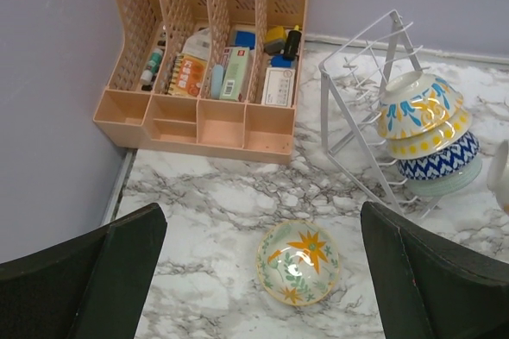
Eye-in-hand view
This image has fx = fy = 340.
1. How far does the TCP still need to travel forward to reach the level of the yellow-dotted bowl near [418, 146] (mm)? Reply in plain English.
227 millimetres in the pointing direction.
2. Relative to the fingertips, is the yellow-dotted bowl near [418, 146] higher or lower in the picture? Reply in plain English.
In the picture, the yellow-dotted bowl near [418, 146] appears higher than the fingertips.
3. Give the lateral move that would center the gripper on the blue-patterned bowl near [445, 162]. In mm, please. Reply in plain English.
Maybe 233 millimetres right.
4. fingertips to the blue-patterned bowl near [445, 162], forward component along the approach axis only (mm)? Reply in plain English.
About 212 millimetres along the axis.
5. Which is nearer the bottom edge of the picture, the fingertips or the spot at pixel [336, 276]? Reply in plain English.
The spot at pixel [336, 276] is closer to the bottom edge than the fingertips.
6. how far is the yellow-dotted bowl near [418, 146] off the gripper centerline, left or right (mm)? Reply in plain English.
Probably 195 millimetres right.
